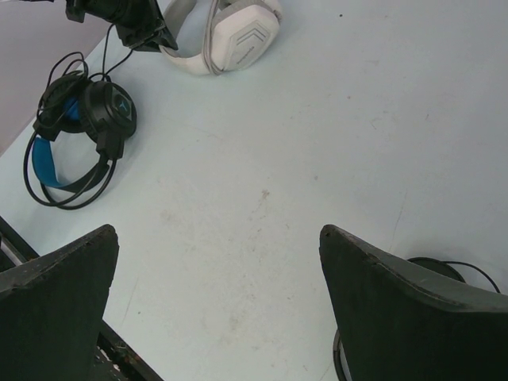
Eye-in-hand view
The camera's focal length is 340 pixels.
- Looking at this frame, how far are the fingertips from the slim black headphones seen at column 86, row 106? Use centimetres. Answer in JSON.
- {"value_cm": 43.6}
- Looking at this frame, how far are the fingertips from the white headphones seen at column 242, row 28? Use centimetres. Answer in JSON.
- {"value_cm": 43.2}
